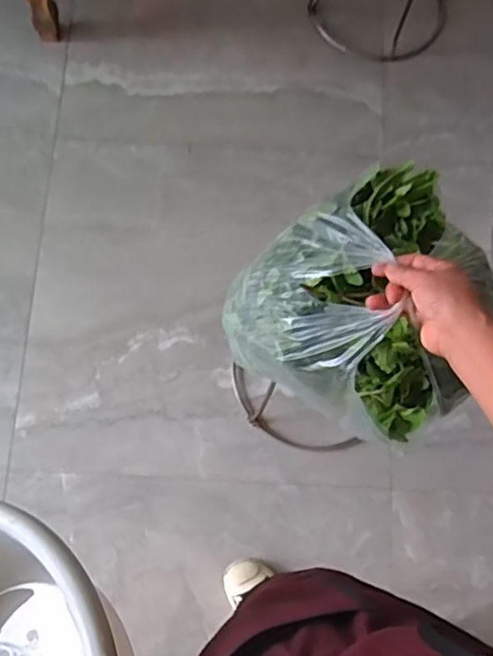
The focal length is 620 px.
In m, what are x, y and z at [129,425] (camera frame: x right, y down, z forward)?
(-0.254, 0.212, 1.330)

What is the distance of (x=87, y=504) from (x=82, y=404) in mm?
213

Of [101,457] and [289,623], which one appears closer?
[289,623]

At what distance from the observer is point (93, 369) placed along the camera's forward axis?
1.35 meters

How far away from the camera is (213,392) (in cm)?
136.4

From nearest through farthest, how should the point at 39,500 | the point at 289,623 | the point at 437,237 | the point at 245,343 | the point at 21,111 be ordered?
the point at 289,623 → the point at 437,237 → the point at 245,343 → the point at 39,500 → the point at 21,111

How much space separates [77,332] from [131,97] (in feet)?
2.10

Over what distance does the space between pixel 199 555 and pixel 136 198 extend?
2.710ft

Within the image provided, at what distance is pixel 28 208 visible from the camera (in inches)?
57.49

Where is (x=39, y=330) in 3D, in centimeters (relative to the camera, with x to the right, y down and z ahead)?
(-46.1, 0.8, 137.5)

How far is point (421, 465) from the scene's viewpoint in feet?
4.27

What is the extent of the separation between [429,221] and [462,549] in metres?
0.86

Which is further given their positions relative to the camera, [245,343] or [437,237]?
[245,343]

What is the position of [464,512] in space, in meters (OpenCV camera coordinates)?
(0.449, 0.382, 1.277)

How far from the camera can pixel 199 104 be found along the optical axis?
5.451 ft

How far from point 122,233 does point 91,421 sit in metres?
0.45

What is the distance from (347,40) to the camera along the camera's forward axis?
174.8 cm

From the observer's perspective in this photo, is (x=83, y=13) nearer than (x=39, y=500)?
No

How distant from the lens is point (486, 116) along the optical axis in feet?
5.14

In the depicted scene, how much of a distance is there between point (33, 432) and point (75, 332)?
0.24 metres

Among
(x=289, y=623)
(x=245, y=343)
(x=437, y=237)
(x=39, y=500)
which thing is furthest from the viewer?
(x=39, y=500)

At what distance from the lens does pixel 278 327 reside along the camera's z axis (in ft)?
2.25

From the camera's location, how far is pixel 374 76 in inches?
64.57
